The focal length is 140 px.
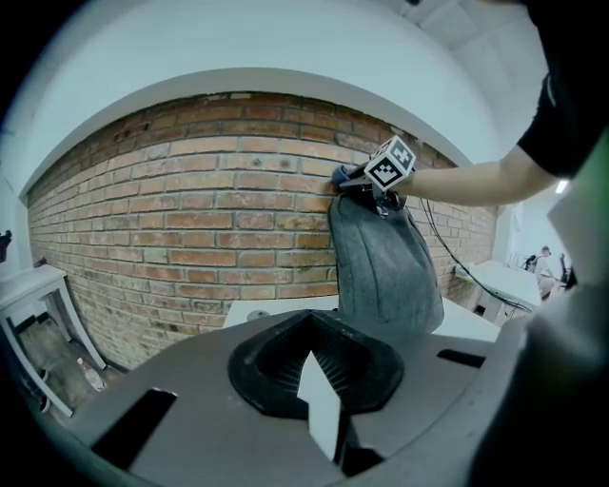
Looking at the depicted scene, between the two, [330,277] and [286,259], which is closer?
[286,259]

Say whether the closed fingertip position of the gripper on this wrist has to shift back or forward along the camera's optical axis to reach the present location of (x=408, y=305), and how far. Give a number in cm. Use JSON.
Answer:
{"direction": "forward", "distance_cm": 11.8}

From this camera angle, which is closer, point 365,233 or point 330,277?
point 365,233

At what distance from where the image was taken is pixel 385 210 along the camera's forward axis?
0.39m

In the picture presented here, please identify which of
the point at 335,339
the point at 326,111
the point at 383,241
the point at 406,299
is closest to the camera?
the point at 335,339

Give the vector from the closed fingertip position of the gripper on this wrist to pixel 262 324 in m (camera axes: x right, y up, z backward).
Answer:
(-0.037, -0.001, 0.027)

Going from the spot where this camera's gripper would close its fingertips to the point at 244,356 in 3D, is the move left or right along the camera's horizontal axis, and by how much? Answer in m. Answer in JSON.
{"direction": "left", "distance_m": 0.036}

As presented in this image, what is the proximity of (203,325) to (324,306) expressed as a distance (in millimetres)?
460

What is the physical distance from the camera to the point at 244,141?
358 millimetres

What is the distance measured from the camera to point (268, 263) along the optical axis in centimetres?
43.8

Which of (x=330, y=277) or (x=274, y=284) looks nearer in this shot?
(x=274, y=284)

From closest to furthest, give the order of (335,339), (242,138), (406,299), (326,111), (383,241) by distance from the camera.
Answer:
1. (335,339)
2. (406,299)
3. (383,241)
4. (242,138)
5. (326,111)

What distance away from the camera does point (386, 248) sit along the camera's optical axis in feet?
0.96

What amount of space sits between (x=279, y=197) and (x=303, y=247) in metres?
0.17

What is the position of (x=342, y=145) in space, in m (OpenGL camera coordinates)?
(0.117, 0.329, -0.424)

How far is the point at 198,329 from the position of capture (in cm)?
41.8

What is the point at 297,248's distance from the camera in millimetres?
451

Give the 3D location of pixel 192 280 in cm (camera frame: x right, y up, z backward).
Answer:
(-37.9, -12.7, -39.0)

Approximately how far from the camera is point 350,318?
9.3cm

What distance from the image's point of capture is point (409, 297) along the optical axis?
0.23 m

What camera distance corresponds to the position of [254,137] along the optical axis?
0.36 m

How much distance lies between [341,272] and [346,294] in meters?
0.05

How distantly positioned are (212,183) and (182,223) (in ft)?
0.52

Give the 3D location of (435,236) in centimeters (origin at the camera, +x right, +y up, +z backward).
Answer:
(66.8, 2.8, -60.1)

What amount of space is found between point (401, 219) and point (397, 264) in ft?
0.58

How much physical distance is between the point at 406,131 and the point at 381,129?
16.2 cm

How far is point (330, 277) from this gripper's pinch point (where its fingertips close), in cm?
39.9
